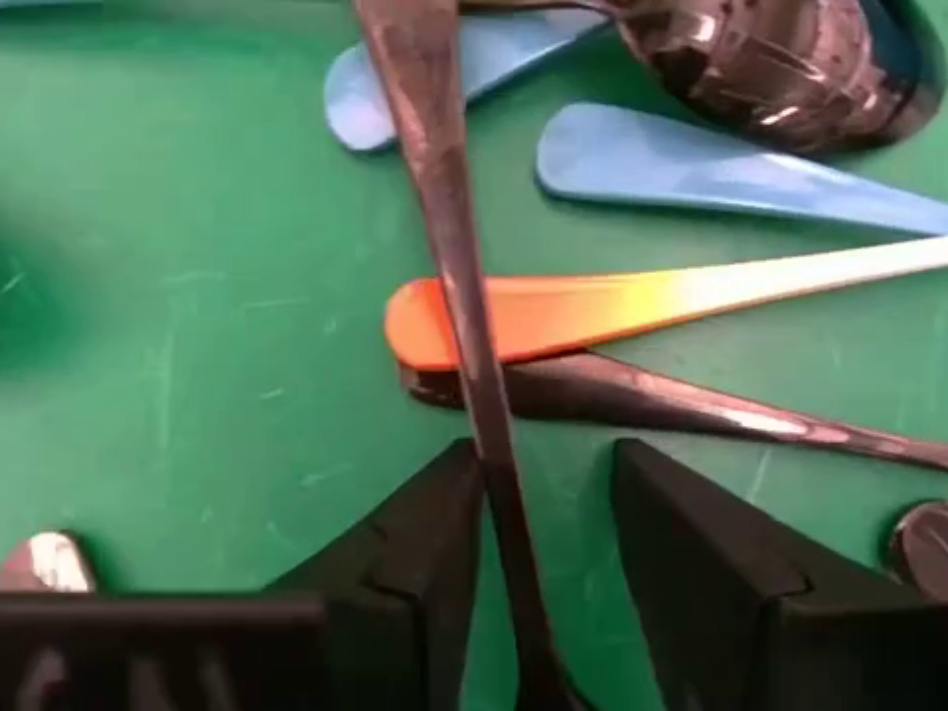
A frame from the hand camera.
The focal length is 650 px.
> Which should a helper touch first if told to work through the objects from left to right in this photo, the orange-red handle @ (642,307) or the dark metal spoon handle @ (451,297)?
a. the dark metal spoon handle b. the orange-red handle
a
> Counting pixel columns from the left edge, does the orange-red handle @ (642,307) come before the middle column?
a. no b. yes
a
